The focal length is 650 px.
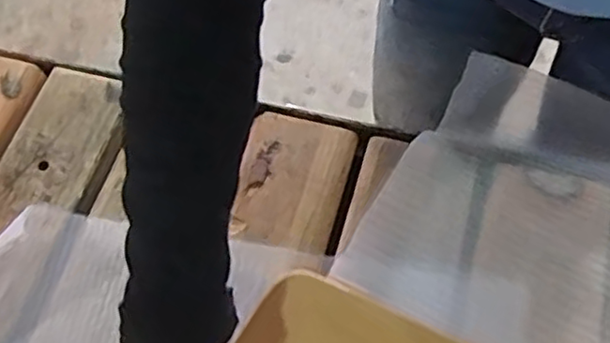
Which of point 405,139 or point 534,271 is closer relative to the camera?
point 534,271

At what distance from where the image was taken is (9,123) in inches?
22.50

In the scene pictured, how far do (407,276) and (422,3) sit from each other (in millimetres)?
252

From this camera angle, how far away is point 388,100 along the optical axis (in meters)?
0.70

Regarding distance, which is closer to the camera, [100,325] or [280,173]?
[100,325]

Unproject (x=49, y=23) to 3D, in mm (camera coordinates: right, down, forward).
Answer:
(-647, -373, 1622)

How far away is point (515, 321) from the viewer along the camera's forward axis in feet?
1.53

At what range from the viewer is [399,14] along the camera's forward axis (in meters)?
0.60

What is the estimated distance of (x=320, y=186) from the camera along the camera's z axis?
528mm

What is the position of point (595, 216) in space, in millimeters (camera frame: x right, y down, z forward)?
(221, 35, 501)

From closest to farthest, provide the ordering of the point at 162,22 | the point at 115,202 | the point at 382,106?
1. the point at 162,22
2. the point at 115,202
3. the point at 382,106

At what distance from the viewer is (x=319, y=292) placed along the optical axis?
38.5cm

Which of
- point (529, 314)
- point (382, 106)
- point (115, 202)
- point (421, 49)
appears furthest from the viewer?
point (382, 106)

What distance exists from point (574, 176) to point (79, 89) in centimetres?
42.9

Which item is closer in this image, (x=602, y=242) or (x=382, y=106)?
(x=602, y=242)

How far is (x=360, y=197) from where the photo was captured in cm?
51.7

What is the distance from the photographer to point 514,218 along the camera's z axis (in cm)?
50.6

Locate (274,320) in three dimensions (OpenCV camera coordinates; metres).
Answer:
(-0.018, 0.087, 0.377)

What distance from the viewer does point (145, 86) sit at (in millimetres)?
355

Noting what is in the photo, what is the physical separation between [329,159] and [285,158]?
37 millimetres

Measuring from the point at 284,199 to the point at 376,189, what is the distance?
73 mm

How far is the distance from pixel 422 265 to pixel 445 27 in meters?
0.23

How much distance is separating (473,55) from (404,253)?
8.14 inches
